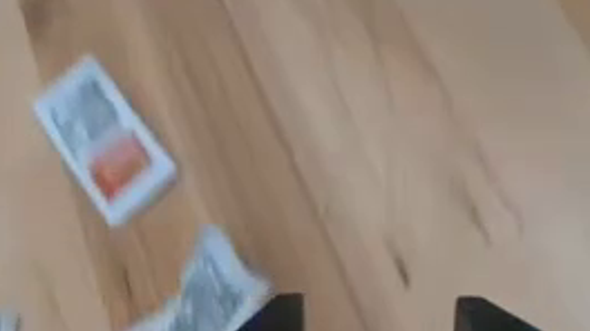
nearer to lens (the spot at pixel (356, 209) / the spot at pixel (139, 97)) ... The spot at pixel (356, 209).
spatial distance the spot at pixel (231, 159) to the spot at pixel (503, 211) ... 9.0 cm.
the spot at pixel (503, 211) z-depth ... 21.2 cm.
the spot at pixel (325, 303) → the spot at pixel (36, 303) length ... 10.1 cm.
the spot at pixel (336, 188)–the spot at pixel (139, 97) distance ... 8.4 cm.
